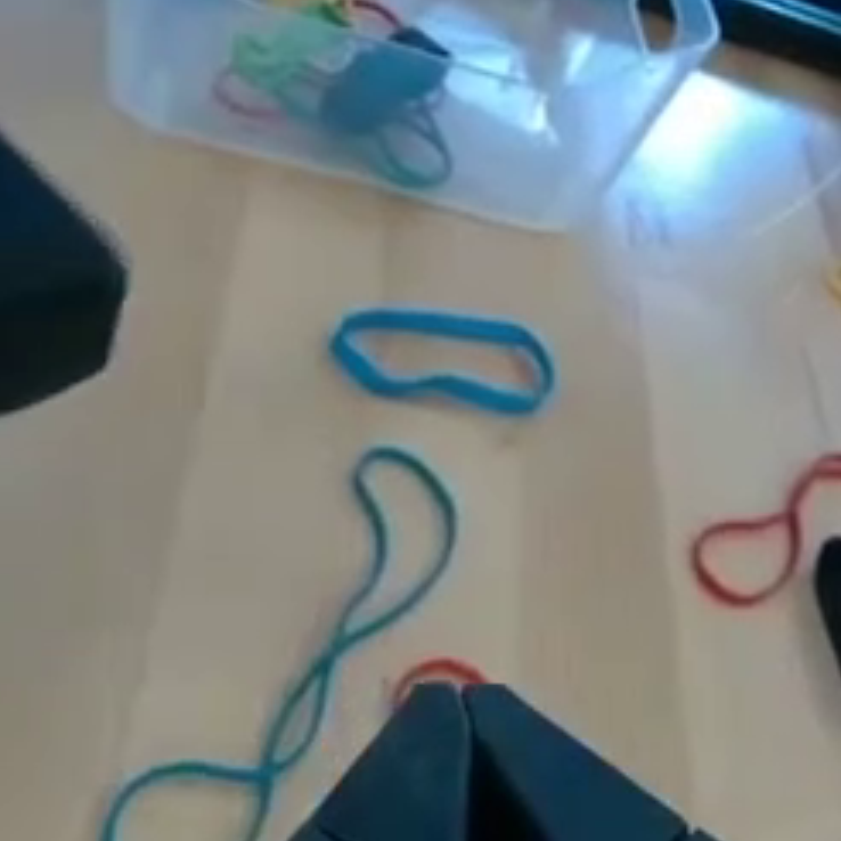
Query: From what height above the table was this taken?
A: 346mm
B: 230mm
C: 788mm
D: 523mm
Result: B: 230mm
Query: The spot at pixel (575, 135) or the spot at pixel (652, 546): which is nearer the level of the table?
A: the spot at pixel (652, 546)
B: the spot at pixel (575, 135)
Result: A: the spot at pixel (652, 546)
